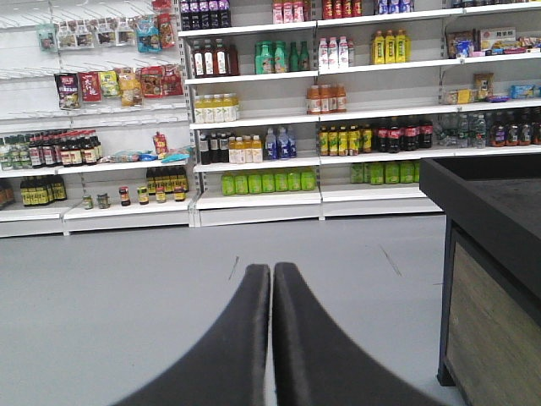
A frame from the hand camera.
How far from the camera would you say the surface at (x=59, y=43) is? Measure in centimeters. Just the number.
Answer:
296
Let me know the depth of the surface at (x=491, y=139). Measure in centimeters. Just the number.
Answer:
278
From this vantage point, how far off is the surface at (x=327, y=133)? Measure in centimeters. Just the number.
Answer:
286
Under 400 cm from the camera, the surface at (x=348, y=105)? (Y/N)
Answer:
Y
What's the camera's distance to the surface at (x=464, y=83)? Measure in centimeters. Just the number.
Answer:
293
